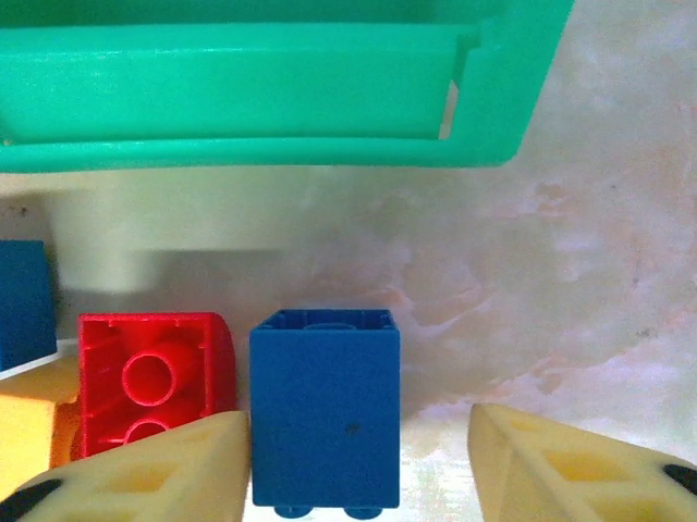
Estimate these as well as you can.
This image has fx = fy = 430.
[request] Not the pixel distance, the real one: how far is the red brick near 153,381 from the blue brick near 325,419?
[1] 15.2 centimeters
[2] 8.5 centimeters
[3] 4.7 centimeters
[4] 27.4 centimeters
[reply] 3
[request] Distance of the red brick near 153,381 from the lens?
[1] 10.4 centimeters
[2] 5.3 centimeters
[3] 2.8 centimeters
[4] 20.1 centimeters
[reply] 1
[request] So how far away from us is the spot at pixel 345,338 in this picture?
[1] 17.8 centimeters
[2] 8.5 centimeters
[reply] 2
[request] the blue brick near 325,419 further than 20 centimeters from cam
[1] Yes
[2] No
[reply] 2
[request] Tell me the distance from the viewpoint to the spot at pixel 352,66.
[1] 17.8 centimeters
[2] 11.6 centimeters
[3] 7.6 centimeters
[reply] 3
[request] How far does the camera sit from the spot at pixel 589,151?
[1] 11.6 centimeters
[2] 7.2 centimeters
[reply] 1
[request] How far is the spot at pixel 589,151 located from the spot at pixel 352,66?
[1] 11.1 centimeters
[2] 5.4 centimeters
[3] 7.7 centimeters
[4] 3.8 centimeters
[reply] 3
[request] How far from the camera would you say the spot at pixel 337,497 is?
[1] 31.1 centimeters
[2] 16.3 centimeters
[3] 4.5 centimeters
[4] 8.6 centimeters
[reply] 4
